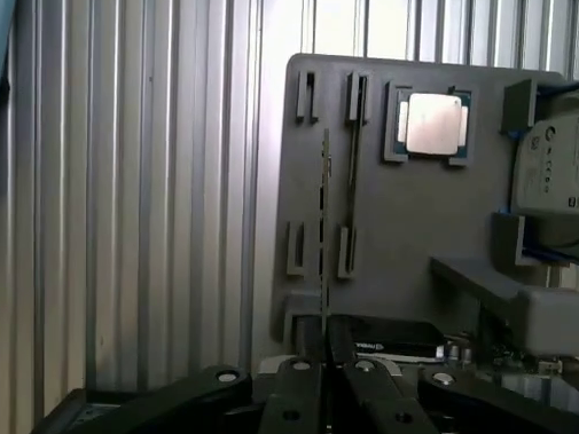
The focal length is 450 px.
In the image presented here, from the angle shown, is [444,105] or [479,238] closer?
[444,105]

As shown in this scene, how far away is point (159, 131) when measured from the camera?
0.33 m

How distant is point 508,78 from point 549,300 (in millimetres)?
195

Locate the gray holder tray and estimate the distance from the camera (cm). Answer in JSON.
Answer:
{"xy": [400, 242], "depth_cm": 33.8}

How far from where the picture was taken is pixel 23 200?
336mm

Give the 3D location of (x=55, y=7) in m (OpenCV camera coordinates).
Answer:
(-0.174, -0.156, 0.325)

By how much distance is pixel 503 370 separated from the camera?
0.27 meters

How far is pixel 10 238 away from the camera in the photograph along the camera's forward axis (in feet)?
1.11

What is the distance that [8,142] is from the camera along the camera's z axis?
332 millimetres

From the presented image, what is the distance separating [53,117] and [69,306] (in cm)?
14.3

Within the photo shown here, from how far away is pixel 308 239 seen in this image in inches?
13.07

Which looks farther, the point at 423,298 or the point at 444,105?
the point at 423,298

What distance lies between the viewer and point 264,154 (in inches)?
13.24

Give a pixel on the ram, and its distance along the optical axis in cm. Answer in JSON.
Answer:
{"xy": [321, 219], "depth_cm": 31.4}

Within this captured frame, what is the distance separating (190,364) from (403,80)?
0.27 metres

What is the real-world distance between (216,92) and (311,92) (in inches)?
2.80

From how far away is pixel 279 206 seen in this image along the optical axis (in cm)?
33.7

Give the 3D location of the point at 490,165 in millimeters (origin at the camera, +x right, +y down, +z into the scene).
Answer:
(149, -38, 335)

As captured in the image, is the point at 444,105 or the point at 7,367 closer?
the point at 444,105
